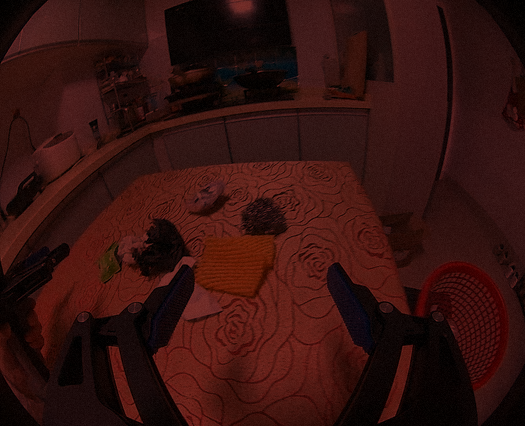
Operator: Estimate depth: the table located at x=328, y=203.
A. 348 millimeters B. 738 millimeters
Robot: A. 348 millimeters
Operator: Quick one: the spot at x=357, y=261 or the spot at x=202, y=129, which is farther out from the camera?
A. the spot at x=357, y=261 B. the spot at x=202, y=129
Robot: B. the spot at x=202, y=129
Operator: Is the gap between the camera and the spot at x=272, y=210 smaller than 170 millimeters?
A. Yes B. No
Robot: B. No
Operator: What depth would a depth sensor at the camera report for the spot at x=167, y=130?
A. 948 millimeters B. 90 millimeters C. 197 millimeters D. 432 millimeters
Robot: A. 948 millimeters
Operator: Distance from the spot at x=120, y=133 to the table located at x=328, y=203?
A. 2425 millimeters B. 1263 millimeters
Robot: B. 1263 millimeters
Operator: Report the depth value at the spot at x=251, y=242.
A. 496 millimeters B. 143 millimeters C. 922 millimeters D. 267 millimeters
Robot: D. 267 millimeters
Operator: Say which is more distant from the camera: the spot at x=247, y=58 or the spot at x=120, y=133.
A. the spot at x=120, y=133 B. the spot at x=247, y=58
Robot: B. the spot at x=247, y=58
